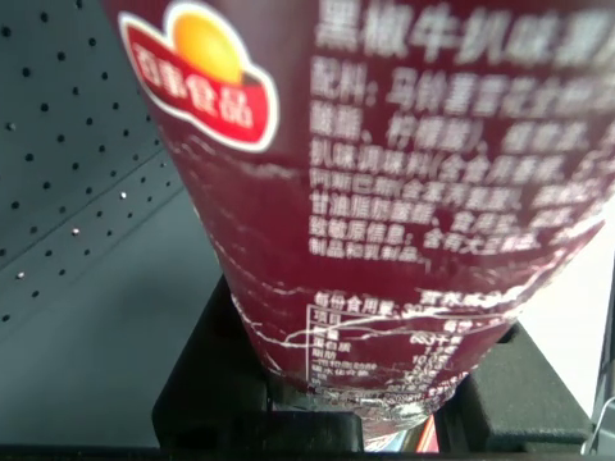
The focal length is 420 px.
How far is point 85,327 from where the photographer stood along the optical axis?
370 millimetres

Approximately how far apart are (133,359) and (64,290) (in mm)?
148

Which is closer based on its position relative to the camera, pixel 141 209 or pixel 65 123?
pixel 65 123

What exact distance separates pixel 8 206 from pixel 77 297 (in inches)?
4.11

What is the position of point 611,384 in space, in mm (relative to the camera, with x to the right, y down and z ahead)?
(339, 172, 456)

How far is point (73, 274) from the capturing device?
34.7cm

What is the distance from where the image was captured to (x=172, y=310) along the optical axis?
0.477m

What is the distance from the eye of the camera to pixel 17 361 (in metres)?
0.323

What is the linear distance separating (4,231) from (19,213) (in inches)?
0.60

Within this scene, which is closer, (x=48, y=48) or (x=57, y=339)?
(x=48, y=48)

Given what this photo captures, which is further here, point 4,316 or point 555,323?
point 555,323

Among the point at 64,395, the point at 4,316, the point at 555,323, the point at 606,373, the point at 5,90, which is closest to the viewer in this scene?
the point at 5,90

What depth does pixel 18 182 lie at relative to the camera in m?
0.279

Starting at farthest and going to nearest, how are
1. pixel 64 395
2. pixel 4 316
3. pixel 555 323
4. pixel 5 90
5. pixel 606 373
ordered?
pixel 555 323
pixel 606 373
pixel 64 395
pixel 4 316
pixel 5 90

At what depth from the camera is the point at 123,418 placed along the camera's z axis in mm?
471

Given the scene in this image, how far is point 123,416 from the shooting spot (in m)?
0.471

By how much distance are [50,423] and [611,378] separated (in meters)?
0.580

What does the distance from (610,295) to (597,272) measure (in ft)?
0.198

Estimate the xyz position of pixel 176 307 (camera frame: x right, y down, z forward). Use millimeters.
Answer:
(-151, 89, 481)

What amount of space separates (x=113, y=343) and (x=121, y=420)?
0.376 ft

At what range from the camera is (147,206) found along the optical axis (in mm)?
395

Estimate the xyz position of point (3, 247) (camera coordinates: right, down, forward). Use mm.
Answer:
(-209, 12, 286)

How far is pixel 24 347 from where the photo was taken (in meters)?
0.326
